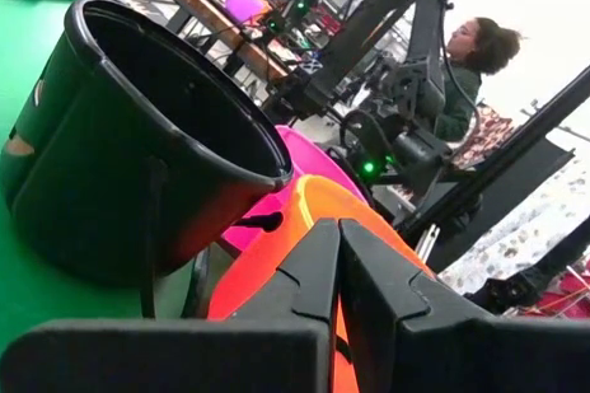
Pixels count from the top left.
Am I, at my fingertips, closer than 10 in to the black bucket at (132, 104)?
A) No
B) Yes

B)

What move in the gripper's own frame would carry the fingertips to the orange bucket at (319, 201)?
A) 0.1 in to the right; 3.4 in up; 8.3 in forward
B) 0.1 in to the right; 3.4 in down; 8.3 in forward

B)

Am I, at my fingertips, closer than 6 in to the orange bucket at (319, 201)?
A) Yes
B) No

B)

